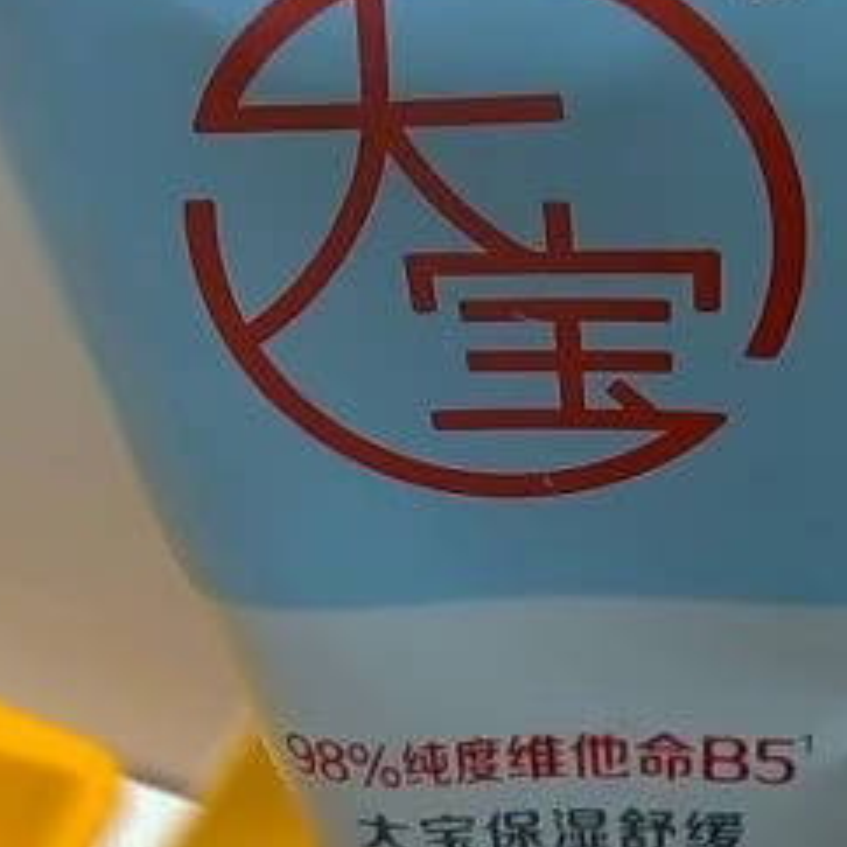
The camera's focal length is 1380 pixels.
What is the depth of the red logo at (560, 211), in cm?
7.8
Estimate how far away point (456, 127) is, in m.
0.074
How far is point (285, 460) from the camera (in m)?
0.089
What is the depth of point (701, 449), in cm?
8.8
